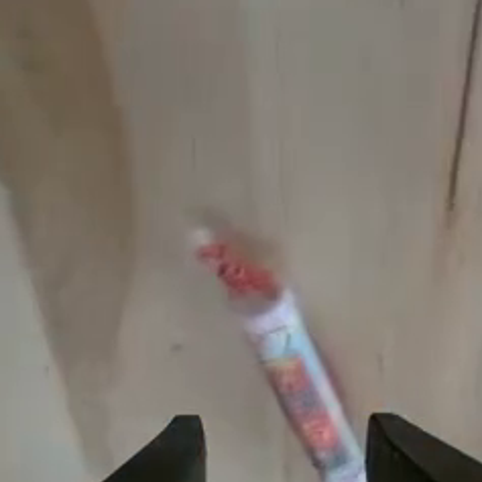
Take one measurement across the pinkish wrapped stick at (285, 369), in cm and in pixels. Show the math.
Physical size ≈ 1.2 cm
Edges: (268, 379), (318, 352)
Apparent size = √((318 - 268)² + (379 - 352)²) = 57 px
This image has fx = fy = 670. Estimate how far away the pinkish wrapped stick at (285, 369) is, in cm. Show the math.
Distance from the camera = focal length × physical size / apparent size = 670 × 1.2 / 57 = 14.1 cm
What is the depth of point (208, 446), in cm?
15.6
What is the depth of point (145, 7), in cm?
10.0
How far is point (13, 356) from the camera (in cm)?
13.4
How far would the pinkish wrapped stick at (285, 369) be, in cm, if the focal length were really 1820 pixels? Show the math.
Distance from the camera = focal length × physical size / apparent size = 1820 × 1.2 / 57 = 38.3 cm
